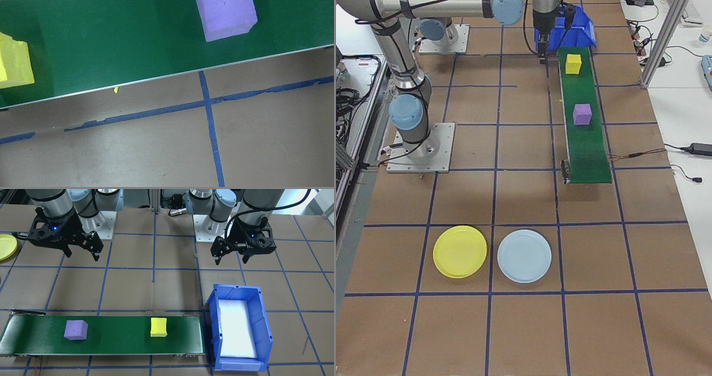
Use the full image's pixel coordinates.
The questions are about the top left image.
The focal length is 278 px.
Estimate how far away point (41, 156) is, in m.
0.491
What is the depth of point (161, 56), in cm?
39.4
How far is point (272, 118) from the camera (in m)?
0.467
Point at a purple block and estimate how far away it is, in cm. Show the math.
Position in the image: (226, 8)
Edge pixels: (199, 12), (252, 0)
Span in the image = √((252 − 199)² + (12 − 0)²) = 54 px
Actual span ≈ 6.6 cm
Distance = focal length × actual span ÷ span in the image = 278 × 6.6 ÷ 54 = 34.0 cm
